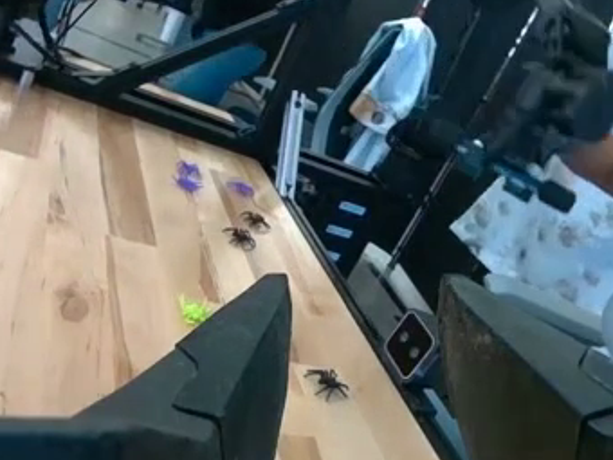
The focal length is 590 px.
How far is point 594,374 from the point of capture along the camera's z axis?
0.224 feet

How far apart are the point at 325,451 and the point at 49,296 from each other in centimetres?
20.1

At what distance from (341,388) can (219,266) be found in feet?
0.51

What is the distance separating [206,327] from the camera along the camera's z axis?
82mm

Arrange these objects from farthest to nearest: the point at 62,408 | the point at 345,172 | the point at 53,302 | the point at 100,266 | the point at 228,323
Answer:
the point at 345,172 → the point at 100,266 → the point at 53,302 → the point at 62,408 → the point at 228,323

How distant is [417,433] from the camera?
1.422 feet

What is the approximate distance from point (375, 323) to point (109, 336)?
0.845 feet

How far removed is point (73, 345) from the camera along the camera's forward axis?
0.35 metres

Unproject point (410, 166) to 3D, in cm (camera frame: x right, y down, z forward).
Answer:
(17.1, -10.5, 96.0)

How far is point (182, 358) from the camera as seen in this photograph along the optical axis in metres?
0.07

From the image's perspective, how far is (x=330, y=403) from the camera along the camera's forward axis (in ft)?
1.37

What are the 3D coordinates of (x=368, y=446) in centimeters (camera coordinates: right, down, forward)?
(4.2, 14.4, 39.6)

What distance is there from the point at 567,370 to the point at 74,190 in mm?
503

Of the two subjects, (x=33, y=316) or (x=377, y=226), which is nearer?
(x=33, y=316)

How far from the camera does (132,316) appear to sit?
40.1 centimetres

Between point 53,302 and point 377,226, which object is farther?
point 377,226

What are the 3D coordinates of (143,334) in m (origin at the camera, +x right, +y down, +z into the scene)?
(-0.107, 0.068, 0.389)

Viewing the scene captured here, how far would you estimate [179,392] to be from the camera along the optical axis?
0.211 ft

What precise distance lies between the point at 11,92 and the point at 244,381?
667mm

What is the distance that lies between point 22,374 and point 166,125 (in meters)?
0.50

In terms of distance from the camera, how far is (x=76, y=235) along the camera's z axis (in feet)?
1.48

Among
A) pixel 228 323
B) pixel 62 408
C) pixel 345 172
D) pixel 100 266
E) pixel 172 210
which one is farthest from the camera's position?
pixel 345 172

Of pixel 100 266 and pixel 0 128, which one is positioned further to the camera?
pixel 0 128
